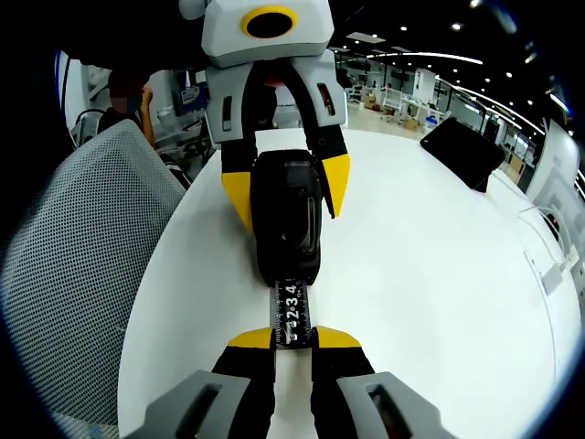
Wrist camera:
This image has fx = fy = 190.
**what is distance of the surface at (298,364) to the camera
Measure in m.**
Its depth is about 0.108 meters.

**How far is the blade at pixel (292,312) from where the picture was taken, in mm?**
The camera is 125 millimeters from the blade at pixel (292,312).

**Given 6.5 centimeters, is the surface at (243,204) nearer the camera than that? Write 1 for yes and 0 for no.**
0

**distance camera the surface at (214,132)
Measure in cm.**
About 11.3 centimeters from the camera.

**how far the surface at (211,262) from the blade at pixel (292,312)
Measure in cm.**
I get 9.4 centimeters.

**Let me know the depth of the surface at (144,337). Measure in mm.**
About 111 millimeters from the camera.

